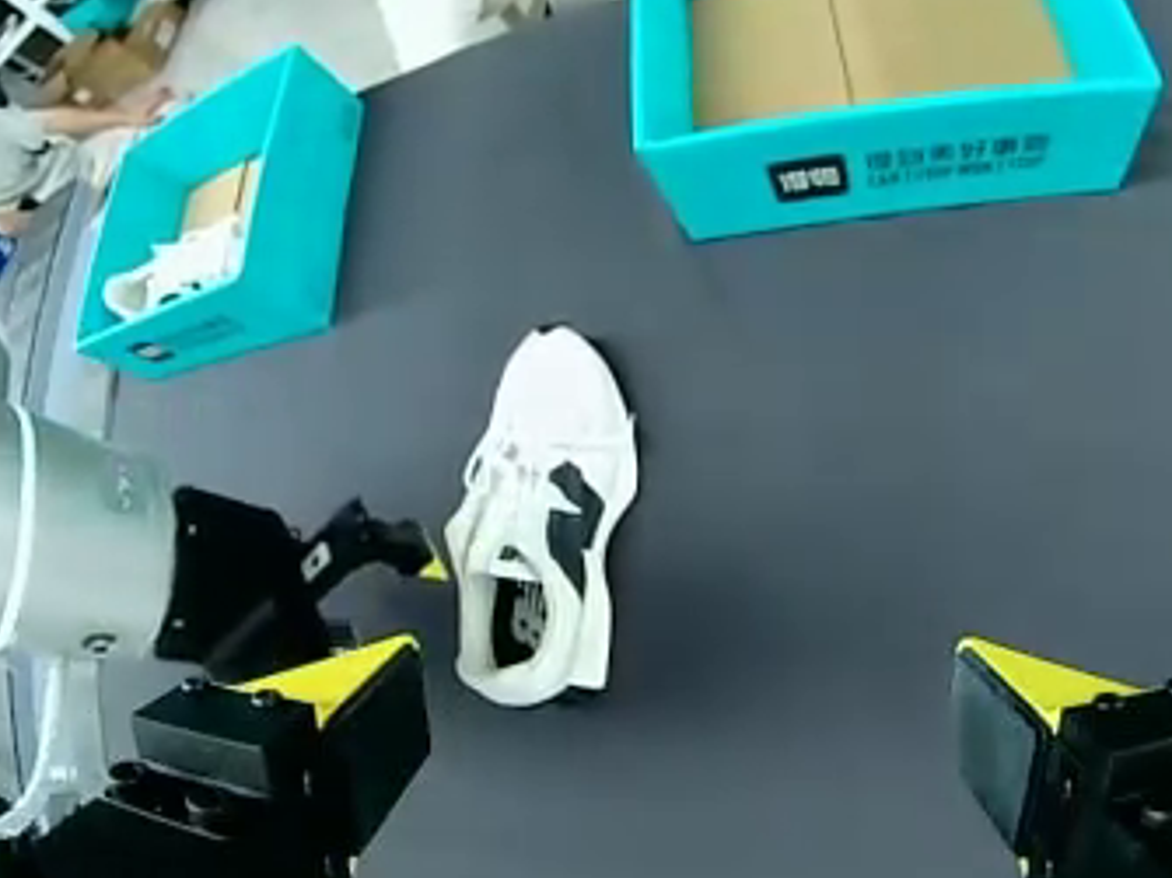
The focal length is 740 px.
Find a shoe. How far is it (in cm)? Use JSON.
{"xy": [540, 508], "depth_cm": 49.7}
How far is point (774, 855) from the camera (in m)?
0.461
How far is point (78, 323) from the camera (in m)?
0.683
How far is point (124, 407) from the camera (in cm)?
80.6
